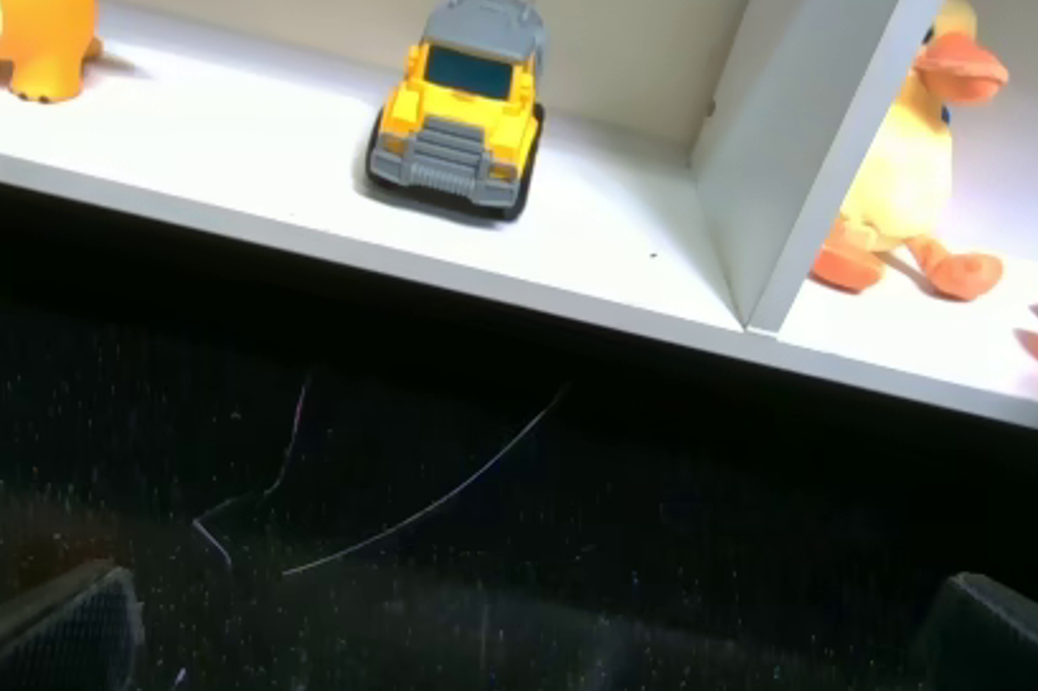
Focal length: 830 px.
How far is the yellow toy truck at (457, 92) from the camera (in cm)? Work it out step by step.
Physical size ≈ 5.4 cm
Edge pixels: (404, 75), (541, 119)
Size in the image = √((541 - 404)² + (119 - 75)²) = 144 px
Depth = focal length · physical size / size in the image = 830 · 5.4 / 144 = 31.1 cm
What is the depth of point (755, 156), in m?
0.342
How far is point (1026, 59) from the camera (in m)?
0.373
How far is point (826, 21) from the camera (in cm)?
30.0
